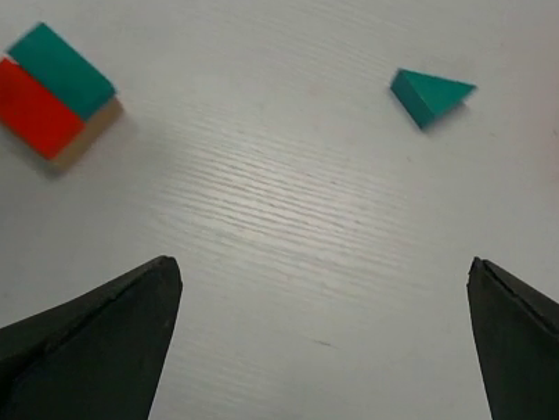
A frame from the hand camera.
So how long's the teal block at [39, 51], in centimeters? End to end, the teal block at [39, 51] spans about 5.3 cm.
Looking at the picture, what's the actual width of the teal block at [39, 51], in centimeters? The teal block at [39, 51] is roughly 2.4 cm across.
What distance is the teal block at [39, 51] from the camera at, in centimeters? The teal block at [39, 51] lies at roughly 27.6 cm from the camera.
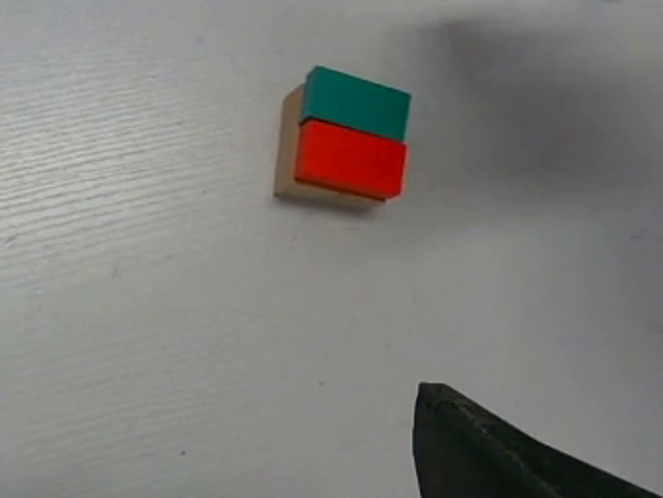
So how long's the red block at [339, 158], in centimeters? End to end, the red block at [339, 158] spans about 5.2 cm.
Looking at the picture, what's the actual width of the red block at [339, 158], in centimeters? The red block at [339, 158] is roughly 2.9 cm across.
What distance is the teal block at [343, 100] from the camera at, in centimeters? The teal block at [343, 100] lies at roughly 35.3 cm from the camera.
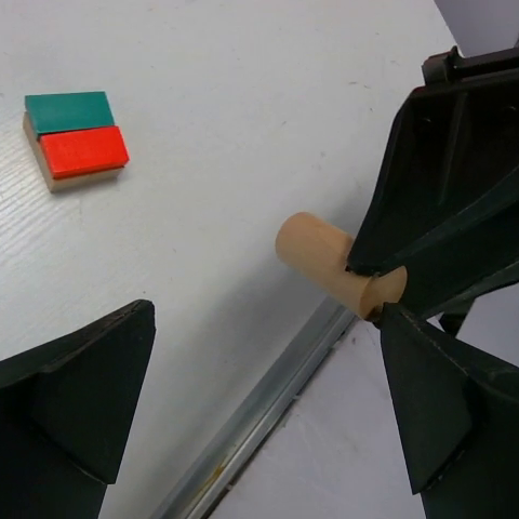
What distance is the teal block at [83, 110] from the camera at, in centimeters? The teal block at [83, 110] lies at roughly 28.1 cm from the camera.
